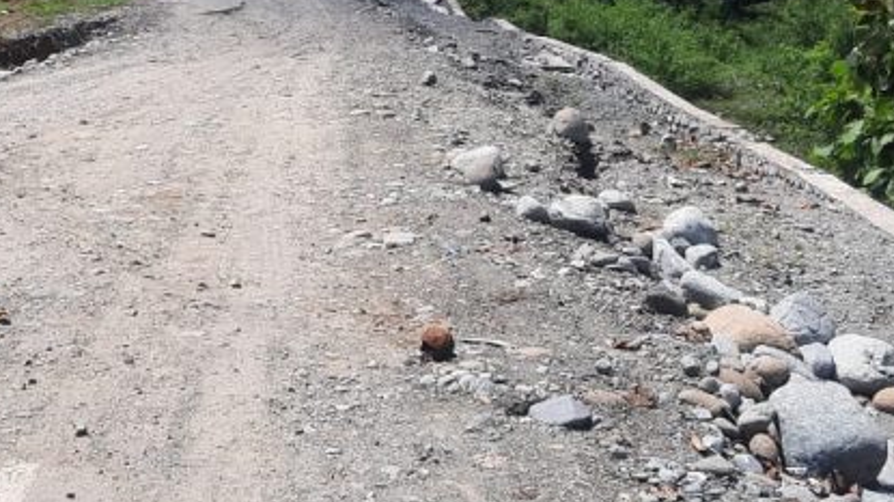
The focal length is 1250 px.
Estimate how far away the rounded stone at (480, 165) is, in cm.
773.0
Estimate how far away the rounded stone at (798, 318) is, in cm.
578.1
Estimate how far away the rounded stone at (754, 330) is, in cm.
535.9
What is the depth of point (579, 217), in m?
6.924
